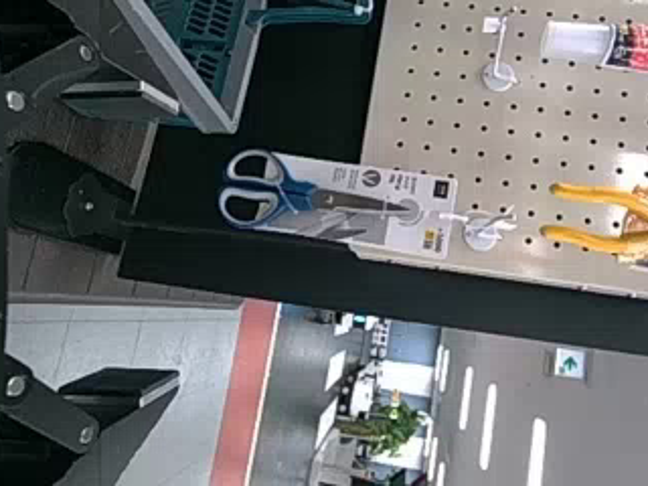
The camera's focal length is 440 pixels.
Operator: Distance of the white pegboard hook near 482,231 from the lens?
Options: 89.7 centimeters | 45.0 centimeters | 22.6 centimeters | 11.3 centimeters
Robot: 45.0 centimeters
